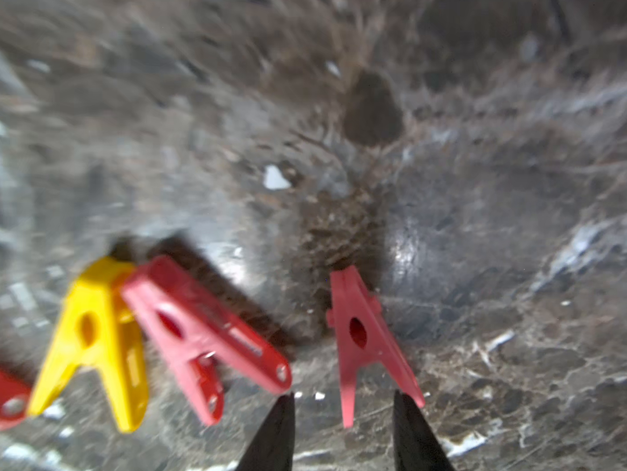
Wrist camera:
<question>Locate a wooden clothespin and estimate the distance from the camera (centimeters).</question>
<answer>This photo doesn't show any wooden clothespin.</answer>
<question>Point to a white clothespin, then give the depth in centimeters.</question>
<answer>This photo doesn't show any white clothespin.</answer>
<question>I'm teleoperating. How do I nudge the gripper in its own frame to get to the red clothespin at <357, 330>? Measure in centimeters.</question>
<answer>To get to the red clothespin at <357, 330>: 0.5 cm right, 2.2 cm up and 0.8 cm forward.</answer>
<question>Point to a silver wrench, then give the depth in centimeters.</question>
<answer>I don't see the silver wrench anywhere in the frame.</answer>
